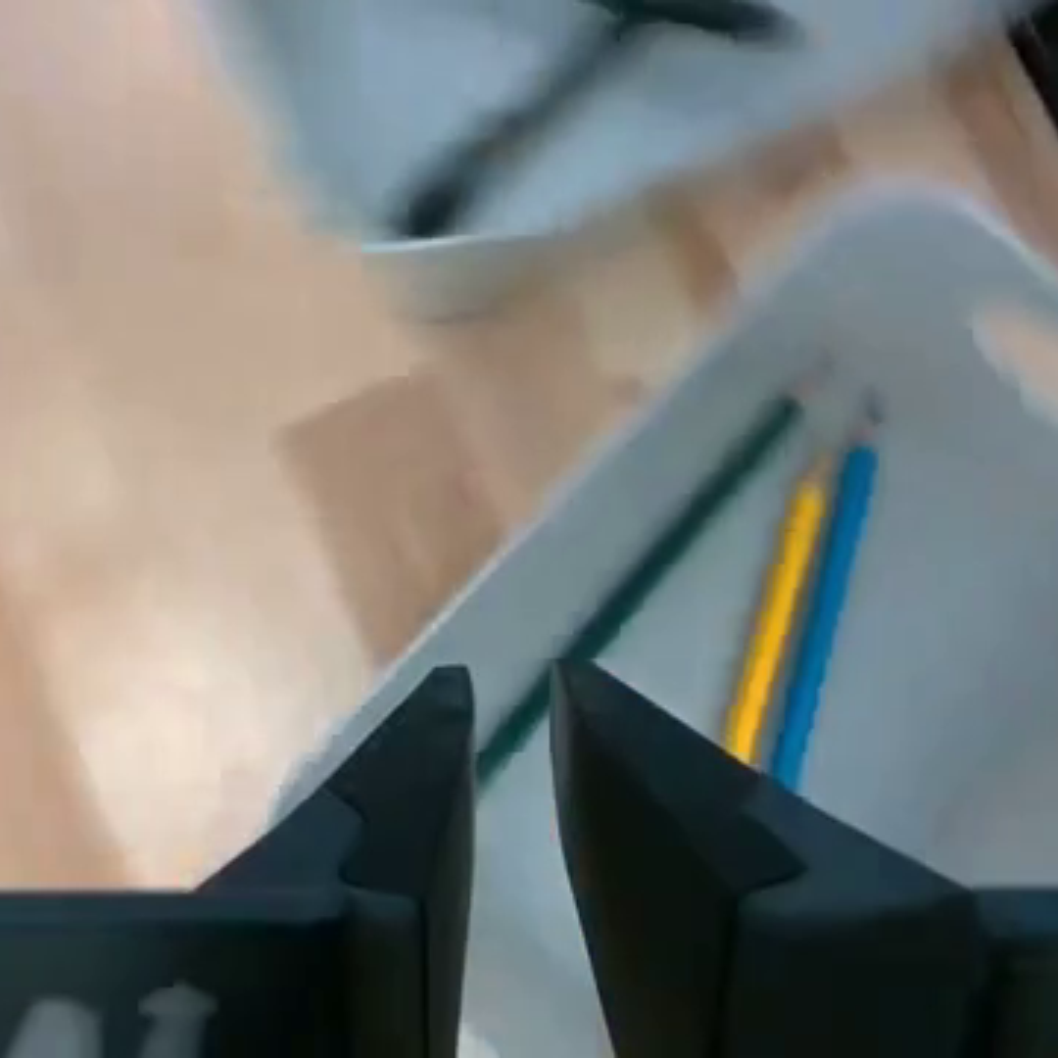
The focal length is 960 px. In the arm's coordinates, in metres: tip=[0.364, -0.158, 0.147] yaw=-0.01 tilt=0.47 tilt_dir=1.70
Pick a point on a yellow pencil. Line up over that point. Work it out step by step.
Yellow pencil: pixel (771, 642)
Spot straight below the gripper: (496, 677)
Gap right in the image ≈ 0.072 m
Gap up in the image ≈ 0.009 m
Image right, in the arm's axes = (cos(yaw), sin(yaw)) = (cos(-0.01), sin(-0.01)) = (1.000, -0.010)
Image up, in the arm's axes = (-sin(yaw), cos(yaw)) = (0.010, 1.000)
Move = gap right × image right + gap up × image up = 0.072 × (1.000, -0.010) + 0.009 × (0.010, 1.000) = (0.072, 0.008) m
Target = tip + move = (0.364, -0.158) + (0.072, 0.008) = (0.436, -0.150) m
Length of the move = √(0.072² + 0.008²) = 0.072 m
Lined up already (within 0.02 m)? 0.072 ≥ 0.02, so no
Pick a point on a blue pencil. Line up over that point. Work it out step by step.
Blue pencil: pixel (862, 459)
Spot straight below the gripper: (496, 677)
Gap right in the image ≈ 0.097 m
Gap up in the image ≈ 0.057 m
Image right, in the arm's axes = (cos(yaw), sin(yaw)) = (cos(-0.01), sin(-0.01)) = (1.000, -0.010)
Image up, in the arm's axes = (-sin(yaw), cos(yaw)) = (0.010, 1.000)
Move = gap right × image right + gap up × image up = 0.097 × (1.000, -0.010) + 0.057 × (0.010, 1.000) = (0.098, 0.056) m
Target = tip + move = (0.364, -0.158) + (0.098, 0.056) = (0.462, -0.102) m
Length of the move = √(0.098² + 0.056²) = 0.113 m
Lined up already (within 0.02 m)? 0.113 ≥ 0.02, so no
